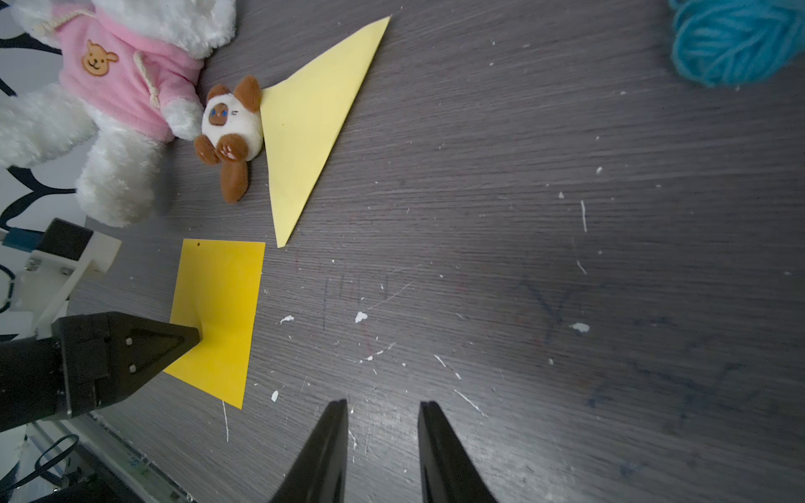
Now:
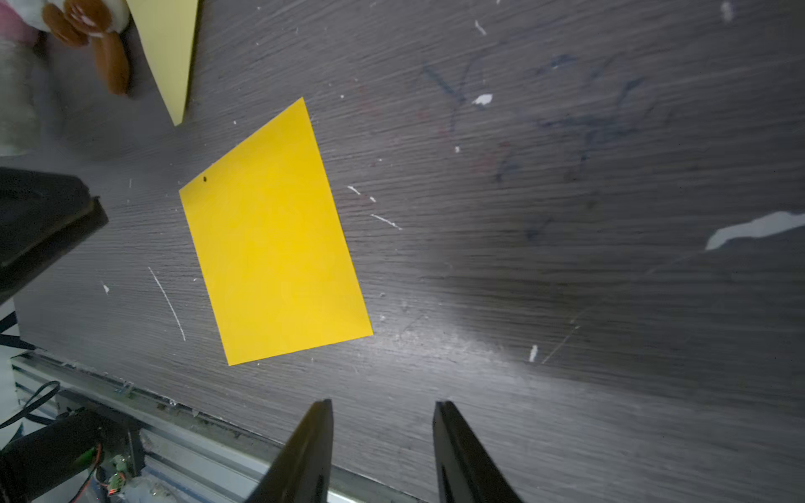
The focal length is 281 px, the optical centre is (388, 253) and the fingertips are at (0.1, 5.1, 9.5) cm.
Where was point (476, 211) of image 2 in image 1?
[567, 427]
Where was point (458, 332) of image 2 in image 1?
out of view
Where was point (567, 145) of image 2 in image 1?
[666, 398]
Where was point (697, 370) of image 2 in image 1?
out of view
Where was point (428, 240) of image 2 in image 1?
[510, 436]
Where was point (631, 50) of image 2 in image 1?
[729, 336]
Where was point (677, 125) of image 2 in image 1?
[782, 420]
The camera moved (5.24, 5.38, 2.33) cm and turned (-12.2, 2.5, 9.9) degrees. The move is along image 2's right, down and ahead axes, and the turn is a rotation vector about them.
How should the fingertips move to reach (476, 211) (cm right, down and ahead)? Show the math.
Match in image 1: (567, 427)
Lens distortion: small, but non-square pixels can throw off triangulation
Estimated depth ~ 14.0 cm
Right of the camera = (x - centre x) * depth / focal length = (476 - 388) * 14.0 / 281 = 4.4 cm
Down from the camera = (y - centre y) * depth / focal length = (211 - 253) * 14.0 / 281 = -2.1 cm
From the fingertips = (right, down, depth) - fingertips = (4.4, -2.1, 14.0) - (0.1, 5.1, 9.5) = (4.3, -7.2, 4.5) cm
Is that point where the fingertips would close? no
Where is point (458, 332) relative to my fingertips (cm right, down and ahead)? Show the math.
Match in image 1: out of view, so can't triangulate
Estimated depth ~ 15.1 cm
Right of the camera ~ 3.8 cm
Down from the camera ~ 3.9 cm
From the fingertips = (right, down, depth) - fingertips = (3.8, 3.9, 15.1) - (0.1, 5.1, 9.5) = (3.7, -1.2, 5.6) cm
Is that point where the fingertips would close? no
